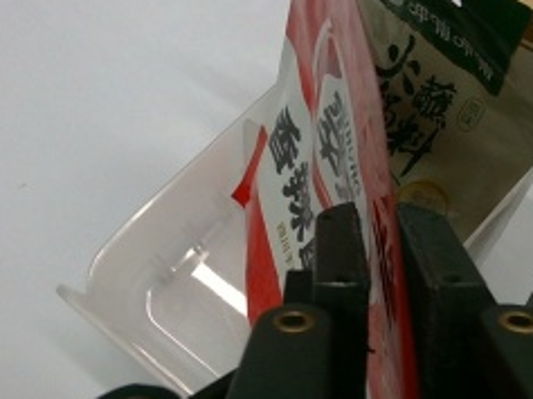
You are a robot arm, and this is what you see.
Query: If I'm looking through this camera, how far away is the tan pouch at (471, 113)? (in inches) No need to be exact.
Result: 7 inches
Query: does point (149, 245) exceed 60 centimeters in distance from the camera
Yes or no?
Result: No
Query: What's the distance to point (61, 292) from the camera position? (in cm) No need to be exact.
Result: 28 centimeters
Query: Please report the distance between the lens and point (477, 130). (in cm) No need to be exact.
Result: 19 centimeters
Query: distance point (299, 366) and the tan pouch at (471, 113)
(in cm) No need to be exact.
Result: 16 centimeters
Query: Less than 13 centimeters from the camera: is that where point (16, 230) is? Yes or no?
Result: No
